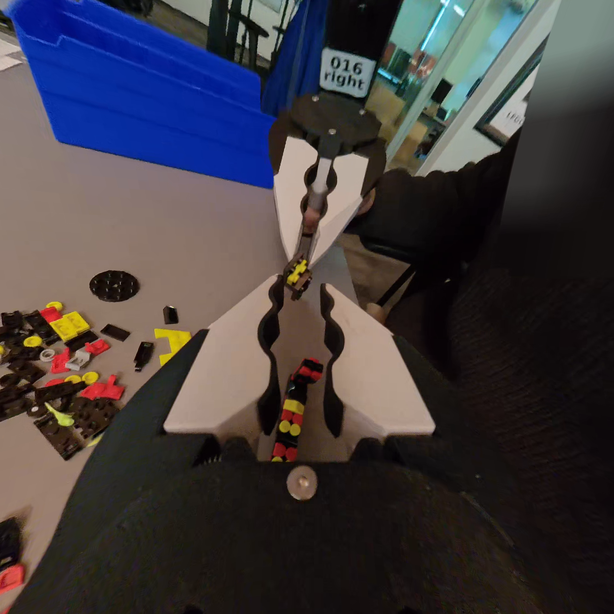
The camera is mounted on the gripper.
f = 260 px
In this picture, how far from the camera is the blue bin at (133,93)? Roughly 27.6 centimetres.
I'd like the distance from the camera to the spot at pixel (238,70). It's 44.6 centimetres away.
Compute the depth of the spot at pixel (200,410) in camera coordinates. 6.8 centimetres, roughly.
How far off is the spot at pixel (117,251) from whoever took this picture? 23.4 centimetres, roughly.
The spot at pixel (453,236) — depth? It's 32.7 centimetres away.
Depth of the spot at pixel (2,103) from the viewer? Estimated at 29.7 centimetres.
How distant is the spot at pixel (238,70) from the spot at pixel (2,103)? 32.7 centimetres
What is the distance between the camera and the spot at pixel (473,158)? 250.8 centimetres.
